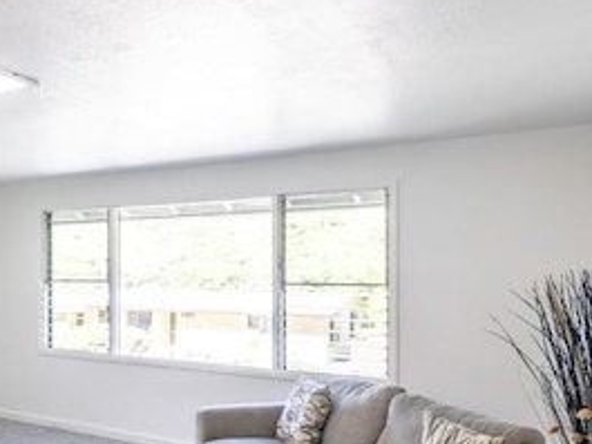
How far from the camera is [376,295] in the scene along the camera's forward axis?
483cm

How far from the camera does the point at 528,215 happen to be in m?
4.52

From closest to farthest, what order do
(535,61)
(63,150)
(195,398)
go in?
(535,61) < (63,150) < (195,398)

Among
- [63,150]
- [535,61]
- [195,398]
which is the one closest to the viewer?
[535,61]

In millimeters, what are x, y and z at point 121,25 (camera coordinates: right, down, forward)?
(-612, -678, 2173)

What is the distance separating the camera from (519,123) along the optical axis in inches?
170

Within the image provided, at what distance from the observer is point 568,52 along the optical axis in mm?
2922

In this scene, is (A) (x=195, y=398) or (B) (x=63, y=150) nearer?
(B) (x=63, y=150)

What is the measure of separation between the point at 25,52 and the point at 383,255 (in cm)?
313

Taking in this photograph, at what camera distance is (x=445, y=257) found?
4.65 m

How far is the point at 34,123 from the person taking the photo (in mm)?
3501

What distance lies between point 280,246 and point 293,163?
0.65m

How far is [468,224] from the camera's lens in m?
4.62

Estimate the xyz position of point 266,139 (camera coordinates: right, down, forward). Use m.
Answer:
(-0.23, -0.55, 4.37)

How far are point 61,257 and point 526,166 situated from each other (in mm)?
4027

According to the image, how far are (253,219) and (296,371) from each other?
50.4 inches

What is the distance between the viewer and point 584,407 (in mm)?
2319

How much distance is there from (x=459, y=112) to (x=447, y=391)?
189 centimetres

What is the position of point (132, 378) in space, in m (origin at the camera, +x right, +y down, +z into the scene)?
(-1.46, 1.40, 5.40)

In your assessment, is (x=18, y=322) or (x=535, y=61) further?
(x=18, y=322)

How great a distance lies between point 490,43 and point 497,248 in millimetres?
2109

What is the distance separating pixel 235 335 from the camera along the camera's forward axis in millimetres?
5246
